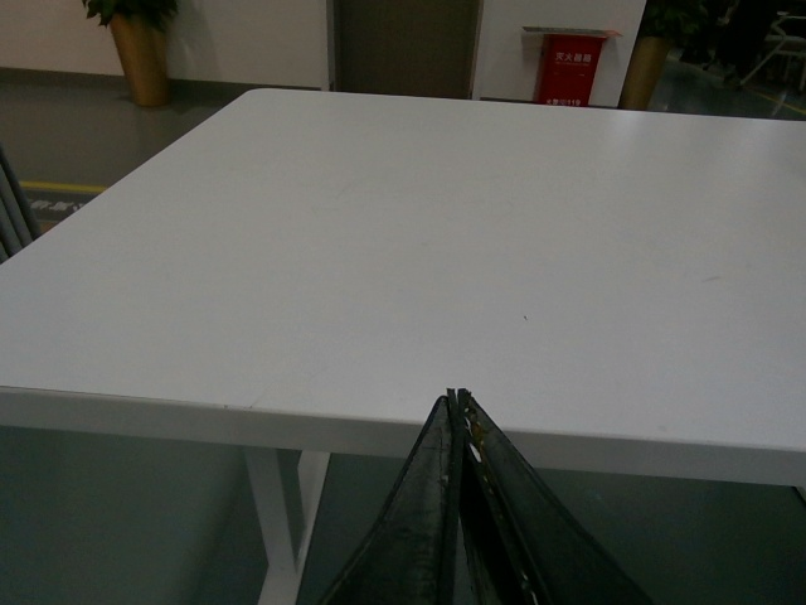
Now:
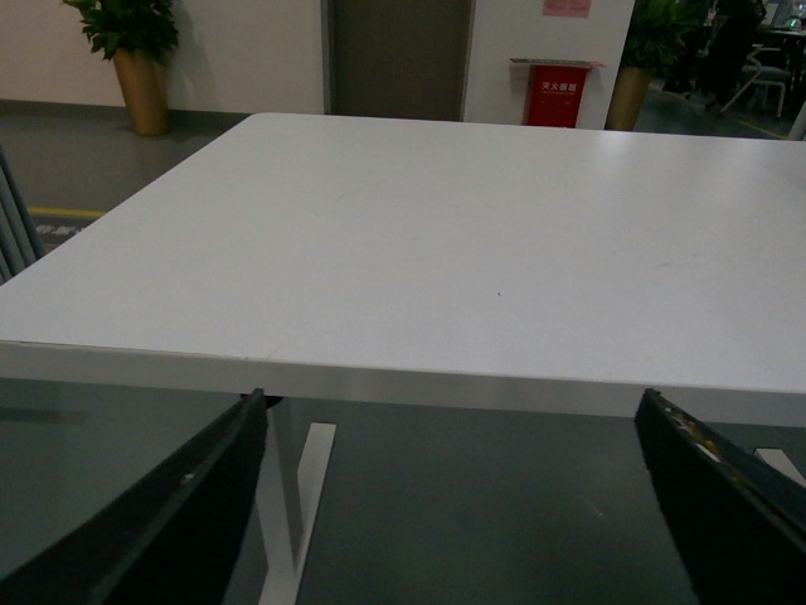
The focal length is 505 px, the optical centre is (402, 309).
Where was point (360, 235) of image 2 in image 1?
[364, 238]
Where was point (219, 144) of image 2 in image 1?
[211, 125]
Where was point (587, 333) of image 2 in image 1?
[631, 371]
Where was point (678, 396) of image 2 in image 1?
[746, 459]
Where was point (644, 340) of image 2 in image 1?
[698, 381]
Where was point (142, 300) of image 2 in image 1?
[109, 325]
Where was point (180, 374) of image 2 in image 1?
[149, 422]
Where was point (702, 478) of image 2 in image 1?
on the gripper
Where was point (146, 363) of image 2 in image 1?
[108, 409]
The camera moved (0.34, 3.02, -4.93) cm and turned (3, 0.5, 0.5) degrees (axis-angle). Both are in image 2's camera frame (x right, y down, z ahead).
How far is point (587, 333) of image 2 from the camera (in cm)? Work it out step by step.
Match in image 1: (631, 371)
Lens distortion: small
With the camera's turn undone = (631, 371) rotated by (-3, -0.5, -0.5) degrees = (628, 396)
Disparity in y = 396 - 333 = 63 px
Pixels from centre = 396 - 309 = 87 px
Depth = (focal length × move down - pixels from centre × move ahead) / disparity = (505 × 3.02 - 87 × (-4.93)) / 63 = (1525.1 - (-428.91)) / 63 = 1954.01 / 63 = 31.0 cm
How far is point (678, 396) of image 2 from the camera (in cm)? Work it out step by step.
Match in image 1: (746, 459)
Lens distortion: small
With the camera's turn undone = (746, 459) rotated by (-3, -0.5, -0.5) degrees = (747, 484)
Disparity in y = 484 - 396 = 88 px
Pixels from centre = 484 - 309 = 175 px
Depth = (focal length × move down - pixels from centre × move ahead) / disparity = (505 × 3.02 - 175 × (-4.93)) / 88 = (1525.1 - (-862.75)) / 88 = 2387.85 / 88 = 27.1 cm
